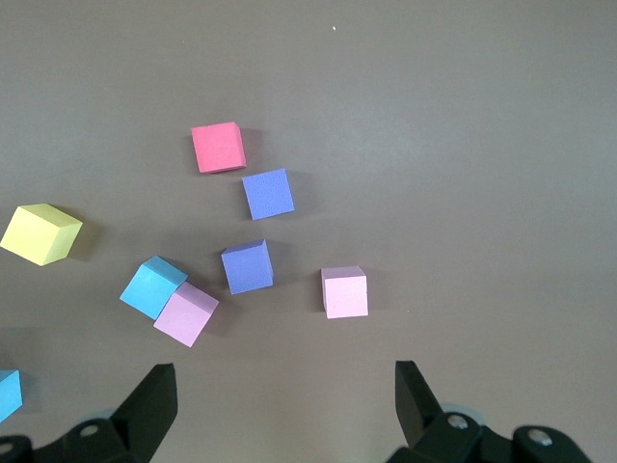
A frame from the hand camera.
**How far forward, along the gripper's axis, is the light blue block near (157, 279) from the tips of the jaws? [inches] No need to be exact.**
14

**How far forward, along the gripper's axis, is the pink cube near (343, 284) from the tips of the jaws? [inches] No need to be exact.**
15

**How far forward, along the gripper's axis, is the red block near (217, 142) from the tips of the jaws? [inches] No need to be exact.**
14

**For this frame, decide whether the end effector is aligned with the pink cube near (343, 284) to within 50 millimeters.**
No.

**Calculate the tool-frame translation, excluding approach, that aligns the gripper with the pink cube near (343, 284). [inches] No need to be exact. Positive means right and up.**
(2, -2)

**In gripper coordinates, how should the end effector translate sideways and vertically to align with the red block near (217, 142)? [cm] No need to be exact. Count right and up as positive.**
(-11, 14)

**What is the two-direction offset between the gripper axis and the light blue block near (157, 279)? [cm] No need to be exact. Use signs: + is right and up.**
(-20, -5)

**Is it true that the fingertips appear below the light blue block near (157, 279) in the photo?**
Yes.

